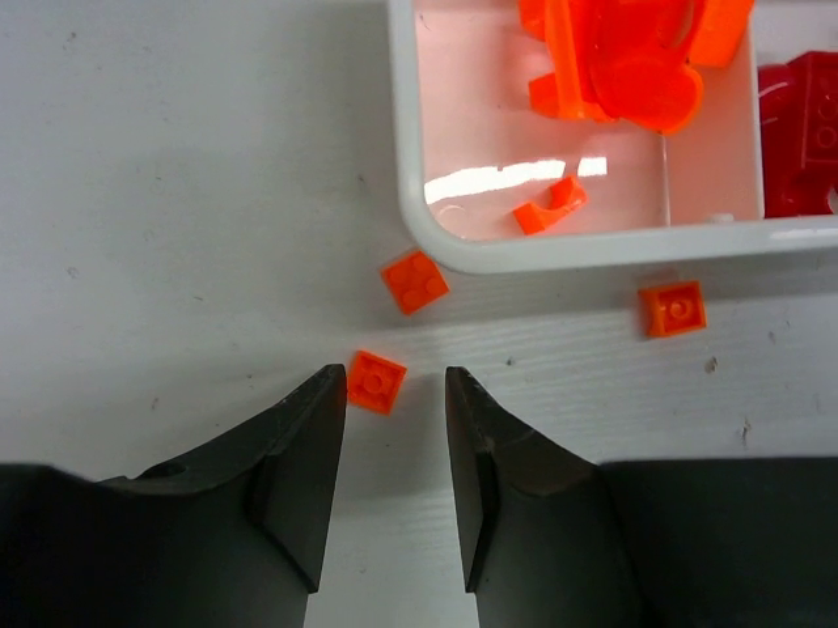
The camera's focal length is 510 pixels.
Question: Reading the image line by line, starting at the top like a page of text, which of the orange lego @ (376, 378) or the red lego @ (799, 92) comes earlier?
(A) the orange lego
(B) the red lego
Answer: (B)

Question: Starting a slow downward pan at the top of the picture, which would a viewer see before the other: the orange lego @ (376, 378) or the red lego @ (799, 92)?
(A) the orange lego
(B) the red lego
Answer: (B)

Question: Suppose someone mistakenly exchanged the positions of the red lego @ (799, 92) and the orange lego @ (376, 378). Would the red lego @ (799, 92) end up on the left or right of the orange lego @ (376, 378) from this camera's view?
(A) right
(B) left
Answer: (B)

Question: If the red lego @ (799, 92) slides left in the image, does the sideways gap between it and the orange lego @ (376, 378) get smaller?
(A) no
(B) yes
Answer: (B)

